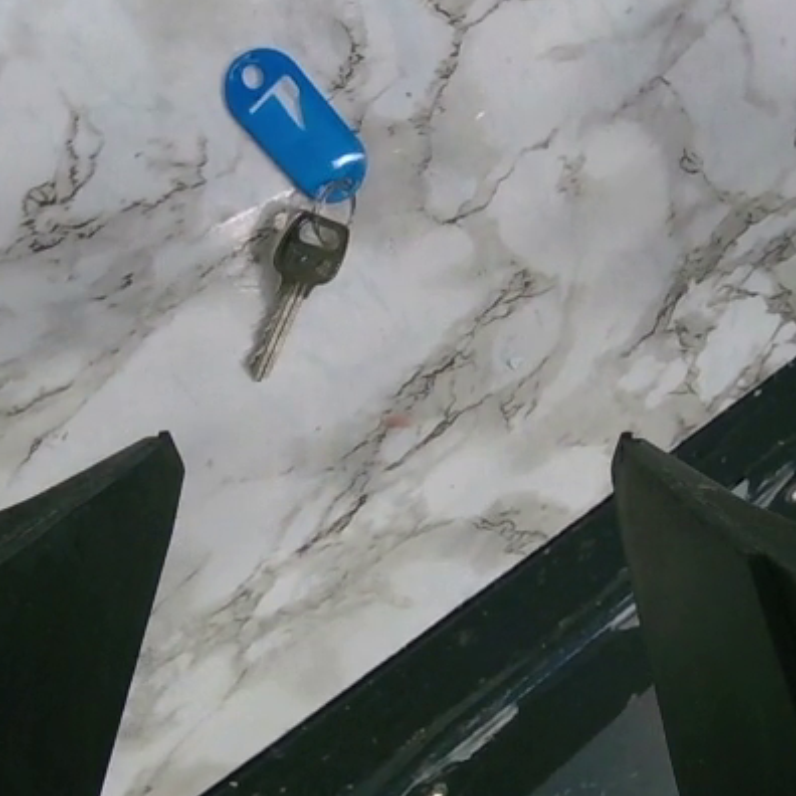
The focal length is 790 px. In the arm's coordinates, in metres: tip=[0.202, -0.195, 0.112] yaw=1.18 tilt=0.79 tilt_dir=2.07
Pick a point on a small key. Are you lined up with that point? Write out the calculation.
Small key: pixel (312, 244)
Spot straight below the gripper: (222, 341)
Offset right in the image ≈ 0.027 m
Offset up in the image ≈ 0.026 m
Image right, in the arm's axes = (cos(yaw), sin(yaw)) = (cos(1.18), sin(1.18)) = (0.381, 0.925)
Image up, in the arm's axes = (-sin(yaw), cos(yaw)) = (-0.925, 0.381)
Move = offset right × image right + offset up × image up = 0.027 × (0.381, 0.925) + 0.026 × (-0.925, 0.381) = (-0.014, 0.035) m
Target = tip + move = (0.202, -0.195) + (-0.014, 0.035) = (0.188, -0.160) m
Distance to move = √((-0.014)² + 0.035²) = 0.038 m
Lined up (within 0.02 m)? 0.038 ≥ 0.02, so no
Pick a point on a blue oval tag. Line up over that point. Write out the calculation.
Blue oval tag: pixel (282, 109)
Spot straight below the gripper: (222, 341)
Offset right in the image ≈ 0.020 m
Offset up in the image ≈ 0.064 m
Image right, in the arm's axes = (cos(yaw), sin(yaw)) = (cos(1.18), sin(1.18)) = (0.381, 0.925)
Image up, in the arm's axes = (-sin(yaw), cos(yaw)) = (-0.925, 0.381)
Move = offset right × image right + offset up × image up = 0.020 × (0.381, 0.925) + 0.064 × (-0.925, 0.381) = (-0.052, 0.043) m
Target = tip + move = (0.202, -0.195) + (-0.052, 0.043) = (0.150, -0.152) m
Distance to move = √((-0.052)² + 0.043²) = 0.067 m
Lined up already (within 0.02 m)? 0.067 ≥ 0.02, so no
